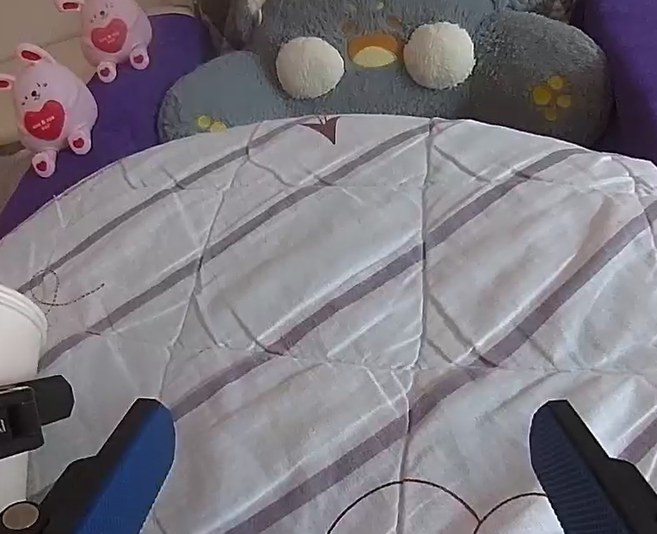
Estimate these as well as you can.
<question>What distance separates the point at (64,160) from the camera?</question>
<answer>61.1 cm</answer>
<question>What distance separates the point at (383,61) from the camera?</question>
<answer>67.4 cm</answer>
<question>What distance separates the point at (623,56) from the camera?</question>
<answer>52.8 cm</answer>
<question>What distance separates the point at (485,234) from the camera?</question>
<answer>23.1 cm</answer>
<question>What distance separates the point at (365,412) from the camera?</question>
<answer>19.5 cm</answer>
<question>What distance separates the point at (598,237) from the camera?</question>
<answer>21.4 cm</answer>
